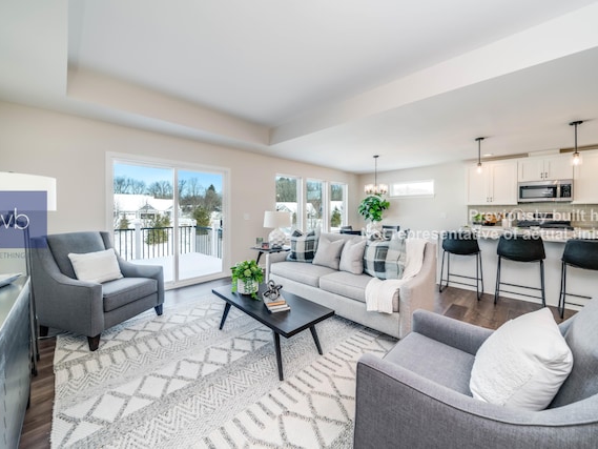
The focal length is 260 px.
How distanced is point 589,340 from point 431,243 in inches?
75.6

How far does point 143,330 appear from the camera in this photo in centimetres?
254

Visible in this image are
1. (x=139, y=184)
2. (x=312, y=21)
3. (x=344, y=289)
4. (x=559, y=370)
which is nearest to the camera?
(x=559, y=370)

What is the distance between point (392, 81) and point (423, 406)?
3108 millimetres

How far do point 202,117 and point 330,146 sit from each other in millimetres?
2194

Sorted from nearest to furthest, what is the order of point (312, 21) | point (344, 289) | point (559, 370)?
point (559, 370) → point (312, 21) → point (344, 289)

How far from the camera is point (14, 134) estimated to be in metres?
2.79

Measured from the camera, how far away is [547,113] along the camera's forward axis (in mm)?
3136

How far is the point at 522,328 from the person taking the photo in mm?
1078

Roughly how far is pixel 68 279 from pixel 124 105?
1978 mm

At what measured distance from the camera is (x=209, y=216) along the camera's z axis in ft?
15.0

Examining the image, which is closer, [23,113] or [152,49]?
[152,49]

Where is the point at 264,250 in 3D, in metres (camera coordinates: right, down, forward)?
(-0.56, 0.42, 4.13)

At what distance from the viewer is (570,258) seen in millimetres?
2961

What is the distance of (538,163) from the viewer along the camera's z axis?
194 inches

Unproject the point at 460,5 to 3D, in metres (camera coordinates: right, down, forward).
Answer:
(1.17, -1.58, 1.88)

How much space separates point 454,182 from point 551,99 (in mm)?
3508

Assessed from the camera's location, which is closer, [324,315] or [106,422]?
[106,422]

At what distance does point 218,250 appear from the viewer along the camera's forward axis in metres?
4.72

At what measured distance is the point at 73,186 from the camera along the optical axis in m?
3.13

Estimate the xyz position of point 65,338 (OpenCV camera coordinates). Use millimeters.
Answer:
(-2182, 1061, 2378)

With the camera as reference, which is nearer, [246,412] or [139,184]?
[246,412]

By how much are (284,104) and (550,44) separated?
104 inches
